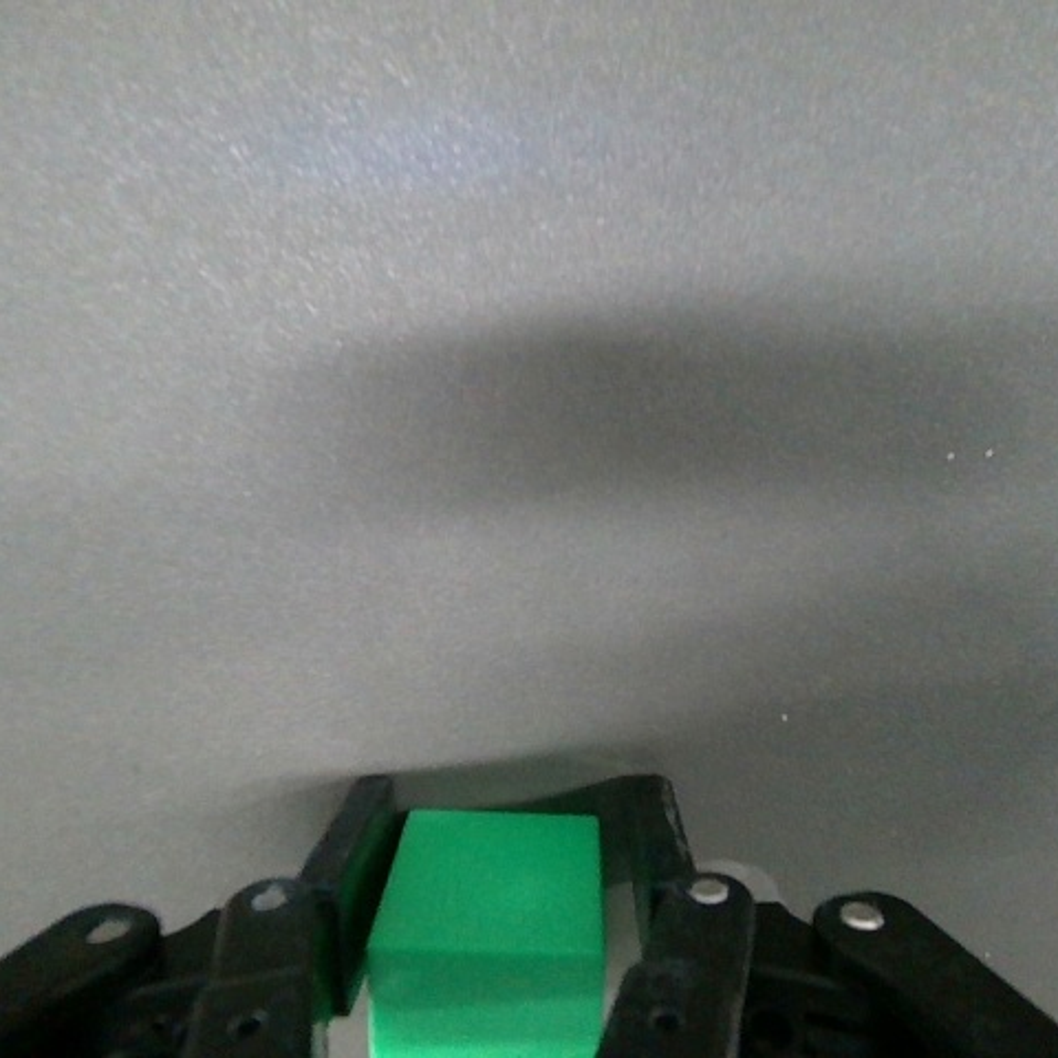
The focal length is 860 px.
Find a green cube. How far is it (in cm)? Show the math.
Location: (483, 920)
Edge pixels: (371, 933), (605, 933)
Span in the image = 605 − 371 = 234 px
Physical span ≈ 3.5 cm
Depth = focal length × physical span ÷ span in the image = 860 × 3.5 ÷ 234 = 12.9 cm
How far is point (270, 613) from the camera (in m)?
0.143
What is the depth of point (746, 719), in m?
0.147
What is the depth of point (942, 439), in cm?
13.4
